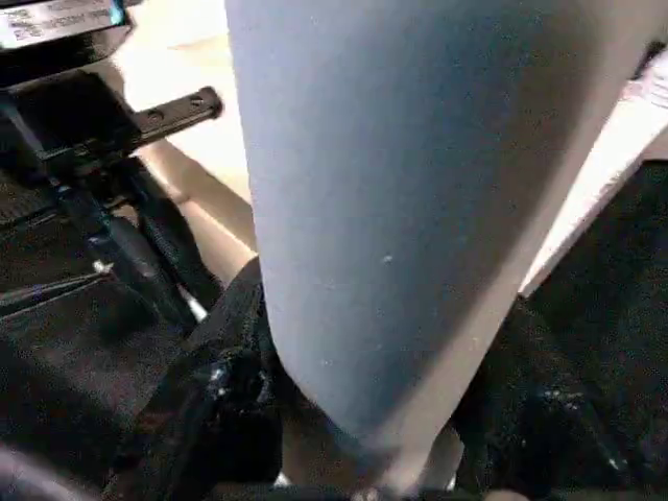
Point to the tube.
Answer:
(397,208)

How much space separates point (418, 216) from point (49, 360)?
0.689ft

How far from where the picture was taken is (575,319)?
0.636 feet

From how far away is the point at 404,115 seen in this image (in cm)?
4.0

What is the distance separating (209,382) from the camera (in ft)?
0.21

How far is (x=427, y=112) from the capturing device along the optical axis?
40 millimetres

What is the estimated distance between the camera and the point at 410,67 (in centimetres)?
3.8

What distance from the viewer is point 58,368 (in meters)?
0.19

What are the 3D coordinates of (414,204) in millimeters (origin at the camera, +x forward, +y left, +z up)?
(46, -9, 6)

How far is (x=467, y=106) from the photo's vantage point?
4.0 centimetres

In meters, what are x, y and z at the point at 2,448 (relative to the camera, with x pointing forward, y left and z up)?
(0.163, 0.133, -0.078)

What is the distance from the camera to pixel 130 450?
0.06 metres
